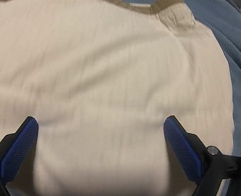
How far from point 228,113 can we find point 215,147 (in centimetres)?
9.6

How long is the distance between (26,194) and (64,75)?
11.0cm

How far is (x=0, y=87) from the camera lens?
10.9cm

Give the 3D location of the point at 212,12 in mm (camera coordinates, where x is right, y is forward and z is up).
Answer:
(243, 299, 202)

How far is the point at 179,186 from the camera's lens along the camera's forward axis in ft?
0.362

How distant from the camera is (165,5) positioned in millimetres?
204

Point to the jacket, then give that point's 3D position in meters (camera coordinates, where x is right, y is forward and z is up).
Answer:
(78, 61), at (-0.038, 0.134, 0.032)

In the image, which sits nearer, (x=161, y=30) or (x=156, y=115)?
(x=156, y=115)

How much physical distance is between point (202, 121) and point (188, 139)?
59mm

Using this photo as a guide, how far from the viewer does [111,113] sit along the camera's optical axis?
123 millimetres

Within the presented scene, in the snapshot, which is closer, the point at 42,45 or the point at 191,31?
the point at 42,45

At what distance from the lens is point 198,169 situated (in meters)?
0.070

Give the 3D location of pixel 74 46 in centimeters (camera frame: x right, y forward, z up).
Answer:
(-4.5, 14.1, 5.0)

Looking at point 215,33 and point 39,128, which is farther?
point 215,33

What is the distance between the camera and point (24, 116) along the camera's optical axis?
0.108 m

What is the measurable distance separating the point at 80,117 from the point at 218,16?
1.296ft

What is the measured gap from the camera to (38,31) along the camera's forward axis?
143 mm

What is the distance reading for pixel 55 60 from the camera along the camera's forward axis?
5.14 inches
